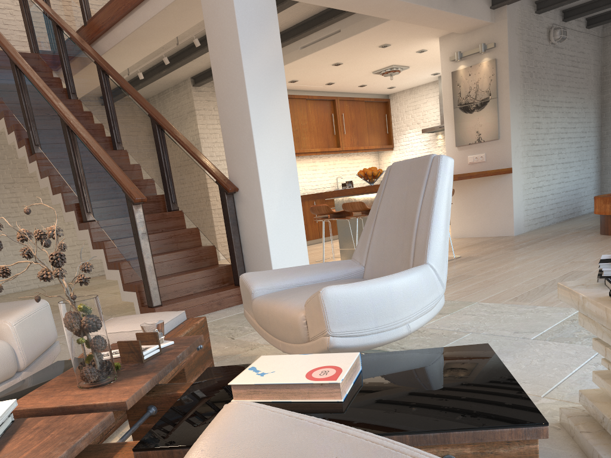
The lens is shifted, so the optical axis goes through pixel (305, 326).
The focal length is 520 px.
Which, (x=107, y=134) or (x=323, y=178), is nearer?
(x=107, y=134)

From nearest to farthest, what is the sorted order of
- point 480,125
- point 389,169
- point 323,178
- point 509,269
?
point 389,169
point 509,269
point 480,125
point 323,178

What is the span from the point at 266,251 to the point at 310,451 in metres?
3.94

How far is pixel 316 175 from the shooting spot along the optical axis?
34.9ft

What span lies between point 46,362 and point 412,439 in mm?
2382

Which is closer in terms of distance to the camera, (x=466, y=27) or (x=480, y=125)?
(x=466, y=27)

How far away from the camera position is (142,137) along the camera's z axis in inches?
219

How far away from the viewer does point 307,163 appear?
10.5 metres

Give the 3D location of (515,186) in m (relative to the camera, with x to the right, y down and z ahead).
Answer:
(2.88, -1.91, 7.13)

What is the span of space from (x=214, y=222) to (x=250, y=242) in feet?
1.62

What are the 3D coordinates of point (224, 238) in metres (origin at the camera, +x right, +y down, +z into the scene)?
(-0.77, -0.83, 4.94)

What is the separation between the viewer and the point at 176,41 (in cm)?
671

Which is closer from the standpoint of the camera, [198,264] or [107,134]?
[198,264]

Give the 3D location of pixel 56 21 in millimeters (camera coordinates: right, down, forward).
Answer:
(-3002, -3675, 6270)

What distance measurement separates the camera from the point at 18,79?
17.3 feet

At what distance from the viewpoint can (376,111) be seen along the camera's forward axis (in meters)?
11.1

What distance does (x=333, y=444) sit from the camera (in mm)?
776

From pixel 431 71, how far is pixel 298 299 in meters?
8.71

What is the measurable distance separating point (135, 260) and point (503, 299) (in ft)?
9.73

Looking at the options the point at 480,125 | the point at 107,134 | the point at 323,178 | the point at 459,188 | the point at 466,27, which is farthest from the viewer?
the point at 323,178

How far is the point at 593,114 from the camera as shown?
873 cm

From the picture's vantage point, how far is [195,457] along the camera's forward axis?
84cm

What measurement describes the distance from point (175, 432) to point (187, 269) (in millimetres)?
3849
